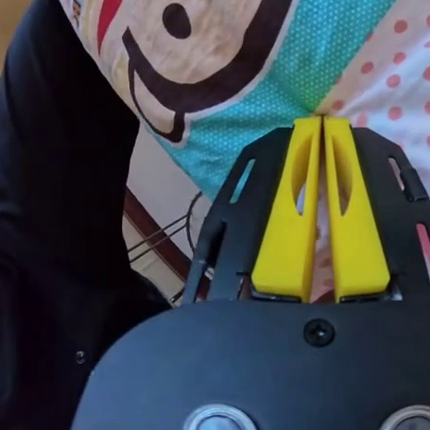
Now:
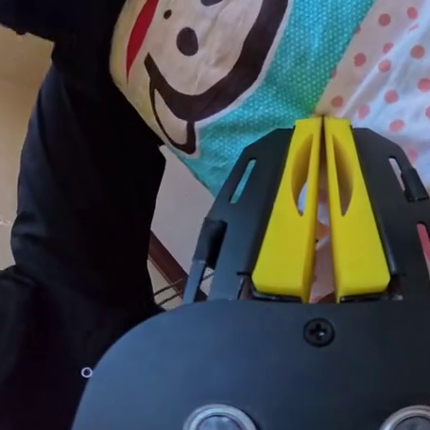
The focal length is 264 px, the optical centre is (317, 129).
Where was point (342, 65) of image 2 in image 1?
[348, 72]
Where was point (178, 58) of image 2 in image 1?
[165, 39]
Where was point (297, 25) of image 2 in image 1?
[304, 21]
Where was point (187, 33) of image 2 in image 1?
[176, 10]
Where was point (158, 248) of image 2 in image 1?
[132, 202]
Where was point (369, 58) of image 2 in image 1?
[377, 66]
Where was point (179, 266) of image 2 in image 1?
[152, 219]
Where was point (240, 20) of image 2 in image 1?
[241, 5]
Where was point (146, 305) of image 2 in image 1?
[128, 272]
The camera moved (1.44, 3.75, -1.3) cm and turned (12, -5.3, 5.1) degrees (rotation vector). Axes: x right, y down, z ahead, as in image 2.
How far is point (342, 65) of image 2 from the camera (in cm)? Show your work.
Match in image 1: (348, 72)
Lens distortion: small
Corrected for the turn = (348, 72) rotated by (-12, 5.3, -5.1) degrees = (369, 124)
Disparity in y = 124 - 65 = 59 px
Pixels from centre = 124 - 129 = -5 px
Depth = (focal length * move down - pixels from centre * move ahead) / disparity = (264 * 3.75 - (-5) * (-1.3)) / 59 = (990 - 6.5) / 59 = 983.5 / 59 = 16.7 cm
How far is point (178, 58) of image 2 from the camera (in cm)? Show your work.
Match in image 1: (165, 39)
Lens distortion: too large to triangulate
Depth ≈ 18.6 cm
